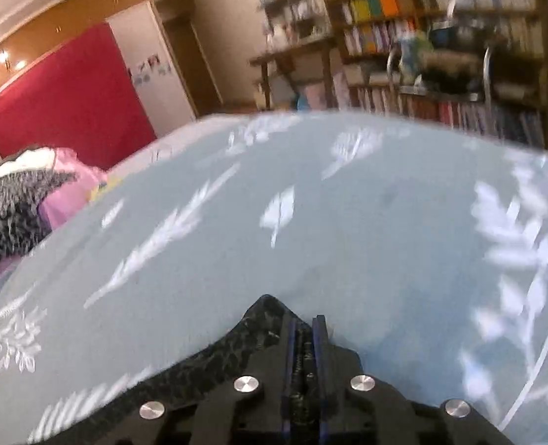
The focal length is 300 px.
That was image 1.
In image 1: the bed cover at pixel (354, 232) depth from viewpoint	27.5cm.
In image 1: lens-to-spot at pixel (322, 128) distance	55.6cm.
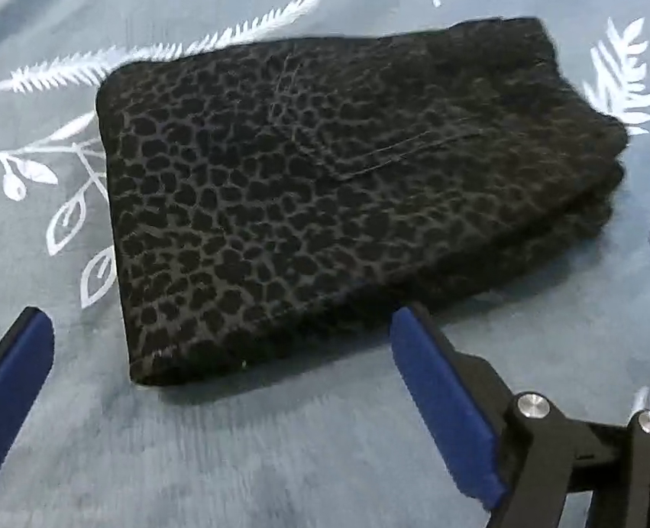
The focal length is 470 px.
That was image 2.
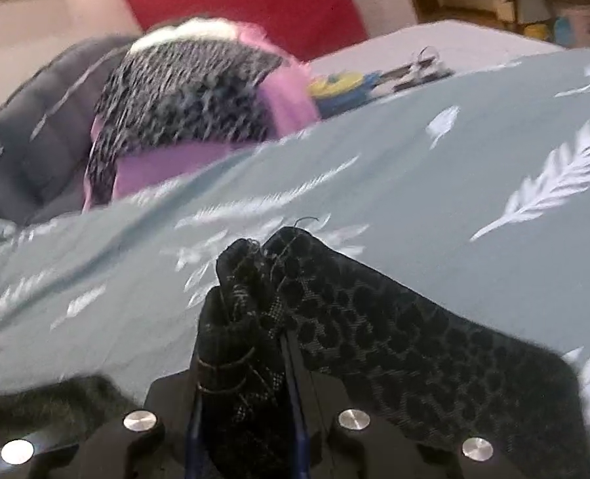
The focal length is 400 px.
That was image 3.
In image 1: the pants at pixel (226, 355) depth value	16.1cm.
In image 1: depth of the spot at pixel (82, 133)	279.6cm.
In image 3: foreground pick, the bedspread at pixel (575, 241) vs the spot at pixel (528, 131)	The bedspread at pixel (575, 241).
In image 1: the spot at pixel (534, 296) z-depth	13.0cm.
